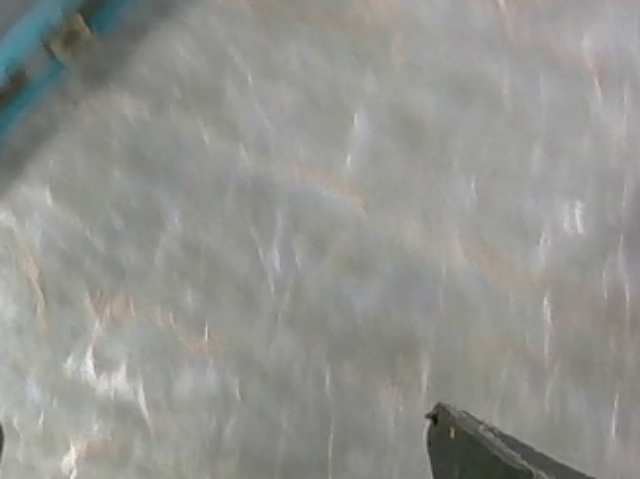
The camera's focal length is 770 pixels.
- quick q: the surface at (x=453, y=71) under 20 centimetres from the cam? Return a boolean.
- False
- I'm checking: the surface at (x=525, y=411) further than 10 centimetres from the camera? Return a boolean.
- True
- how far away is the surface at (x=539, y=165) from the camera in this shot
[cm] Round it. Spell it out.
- Twenty-eight centimetres.
